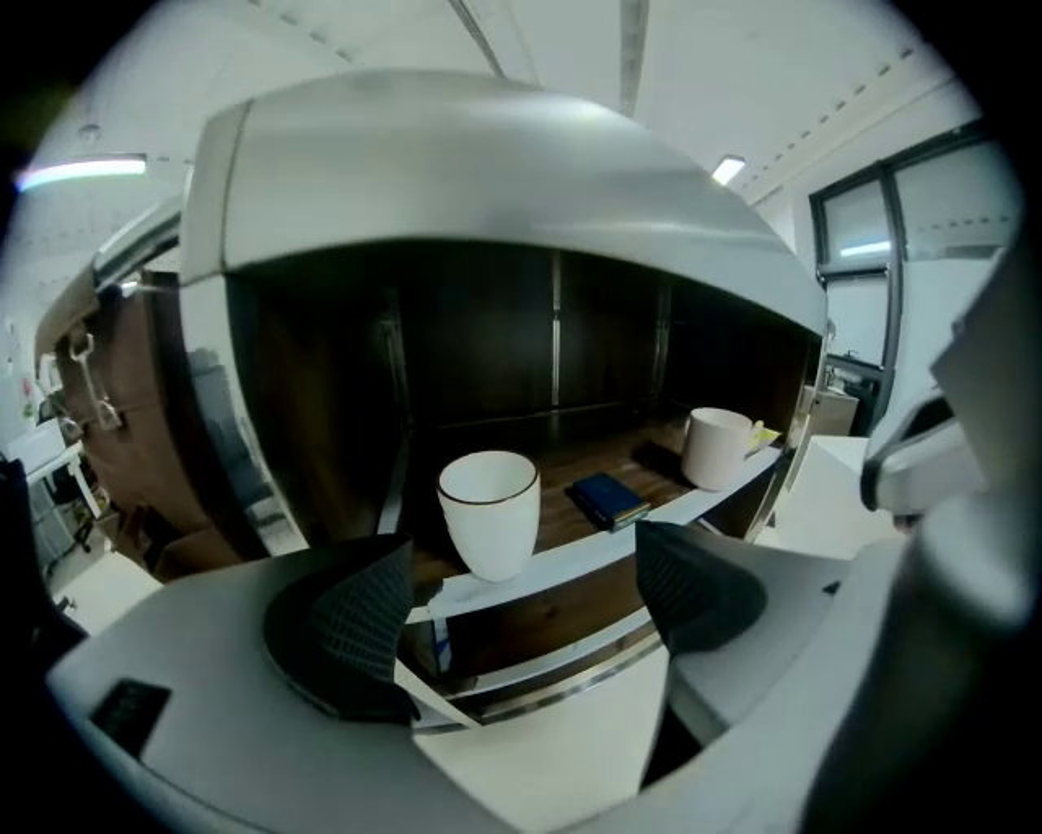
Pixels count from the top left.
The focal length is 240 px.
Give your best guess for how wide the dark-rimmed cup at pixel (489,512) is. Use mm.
About 71 millimeters

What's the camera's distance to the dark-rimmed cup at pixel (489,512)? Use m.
About 0.157 meters

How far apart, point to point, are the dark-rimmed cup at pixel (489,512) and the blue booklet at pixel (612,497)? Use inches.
About 6.5 inches

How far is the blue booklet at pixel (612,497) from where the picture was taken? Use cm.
About 26.2 centimeters

